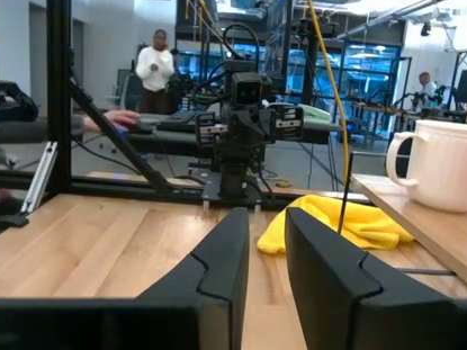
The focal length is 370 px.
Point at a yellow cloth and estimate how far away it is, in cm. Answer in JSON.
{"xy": [370, 230], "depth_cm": 65.0}
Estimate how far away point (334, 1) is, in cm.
514.3
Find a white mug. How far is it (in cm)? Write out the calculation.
Pixel: (456, 149)
Edges: (434, 207), (448, 123)
Size in pixels = √((448 - 434)² + (207 - 123)²) = 85 px
True size ≈ 9.1 cm
Distance = focal length × true size / size in pixels = 370 × 9.1 / 85 = 39.6 cm
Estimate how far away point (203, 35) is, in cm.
527.8
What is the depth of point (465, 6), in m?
4.917
